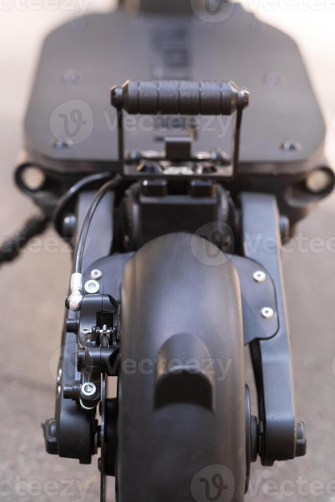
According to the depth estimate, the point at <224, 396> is 71.3 centimeters from the camera.
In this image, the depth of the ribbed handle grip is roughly 83.1 centimeters.
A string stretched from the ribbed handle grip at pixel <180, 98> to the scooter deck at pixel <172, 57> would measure 26.3 centimeters.
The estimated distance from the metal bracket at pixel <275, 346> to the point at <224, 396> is 11.1 centimeters.
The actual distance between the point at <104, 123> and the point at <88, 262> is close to 19.0 centimeters.
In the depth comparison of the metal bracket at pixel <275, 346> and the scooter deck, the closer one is the metal bracket.
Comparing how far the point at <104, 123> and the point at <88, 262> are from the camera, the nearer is the point at <88, 262>.
